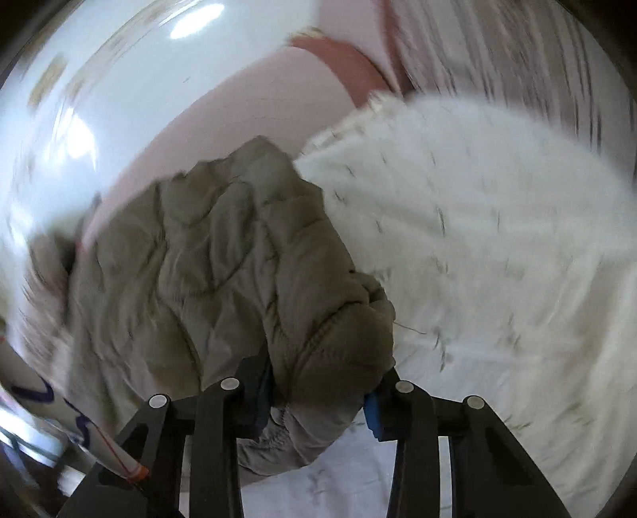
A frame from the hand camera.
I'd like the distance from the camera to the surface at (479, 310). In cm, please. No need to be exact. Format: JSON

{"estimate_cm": 12}

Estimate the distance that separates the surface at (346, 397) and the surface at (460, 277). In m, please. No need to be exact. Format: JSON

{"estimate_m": 0.11}

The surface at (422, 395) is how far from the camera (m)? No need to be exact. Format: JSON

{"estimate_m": 0.07}

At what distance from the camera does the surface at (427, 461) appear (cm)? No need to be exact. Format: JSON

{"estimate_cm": 4}

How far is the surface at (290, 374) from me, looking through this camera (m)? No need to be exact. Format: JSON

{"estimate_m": 0.09}

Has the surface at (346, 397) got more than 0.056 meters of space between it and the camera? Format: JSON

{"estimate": true}

